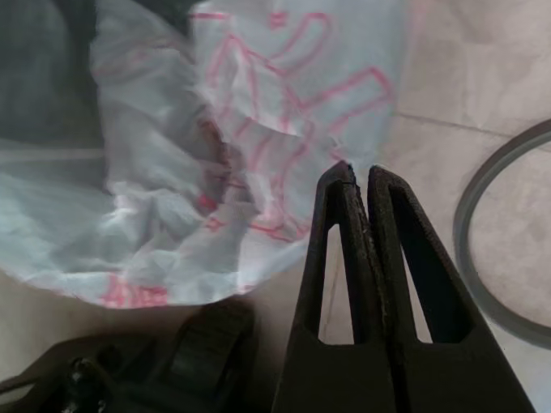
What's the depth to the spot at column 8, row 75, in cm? About 33.4 cm.
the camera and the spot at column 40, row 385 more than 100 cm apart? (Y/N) N.
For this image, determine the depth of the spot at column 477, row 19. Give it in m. About 0.413 m.
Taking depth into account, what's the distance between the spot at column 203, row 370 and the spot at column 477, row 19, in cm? About 41.8 cm.
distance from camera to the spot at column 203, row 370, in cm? About 54.0 cm.
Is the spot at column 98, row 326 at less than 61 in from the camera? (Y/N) Y.
